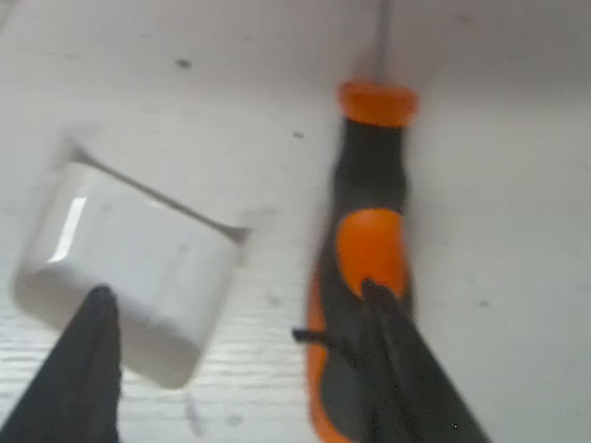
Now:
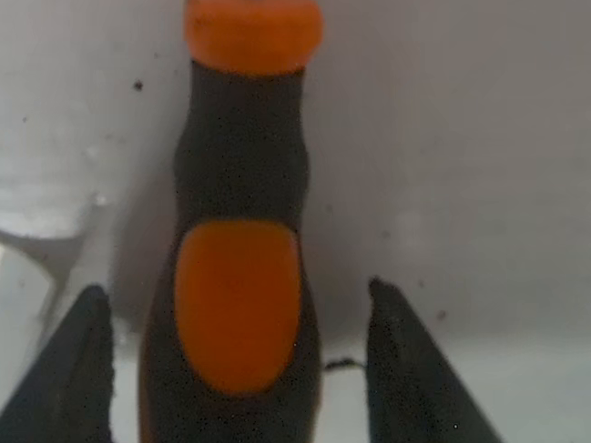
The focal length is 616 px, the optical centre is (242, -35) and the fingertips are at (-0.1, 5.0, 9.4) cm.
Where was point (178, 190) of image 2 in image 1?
[333, 190]
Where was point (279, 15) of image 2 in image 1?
[396, 93]
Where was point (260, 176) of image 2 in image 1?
[385, 183]
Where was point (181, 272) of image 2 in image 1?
[340, 238]
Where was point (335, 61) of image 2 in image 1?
[420, 128]
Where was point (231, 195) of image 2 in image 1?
[367, 194]
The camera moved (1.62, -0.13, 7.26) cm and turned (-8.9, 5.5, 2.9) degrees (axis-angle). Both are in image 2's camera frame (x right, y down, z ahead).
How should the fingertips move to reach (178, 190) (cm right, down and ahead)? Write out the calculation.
Match in image 1: (333, 190)
Lens distortion: small, but non-square pixels can throw off triangulation
Depth by eye ≈ 8.5 cm
Right of the camera ≈ -0.9 cm
Down from the camera ≈ 2.9 cm
Offset = (right, down, depth) - fingertips = (-0.9, 2.9, 8.5) - (-0.1, 5.0, 9.4) = (-0.8, -2.1, -0.9) cm
Would the fingertips close on that exact spot? no
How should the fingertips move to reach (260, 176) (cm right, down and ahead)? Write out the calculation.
Match in image 1: (385, 183)
Lens distortion: small, but non-square pixels can throw off triangulation
Depth by eye ≈ 8.1 cm
Right of the camera ≈ 0.2 cm
Down from the camera ≈ 2.6 cm
Offset = (right, down, depth) - fingertips = (0.2, 2.6, 8.1) - (-0.1, 5.0, 9.4) = (0.3, -2.4, -1.3) cm
Would the fingertips close on that exact spot? no
